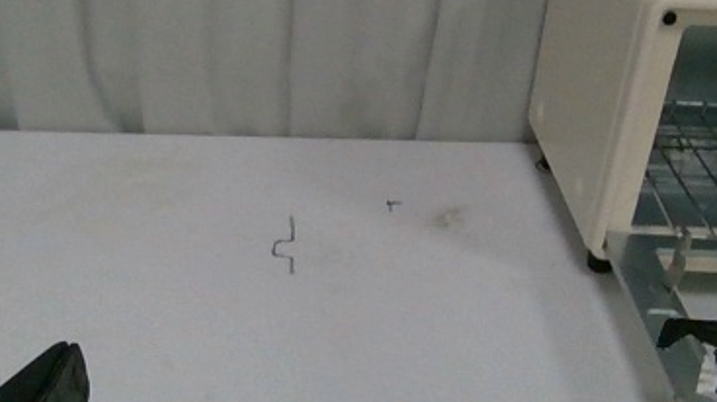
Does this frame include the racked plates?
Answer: no
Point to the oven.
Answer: column 610, row 79
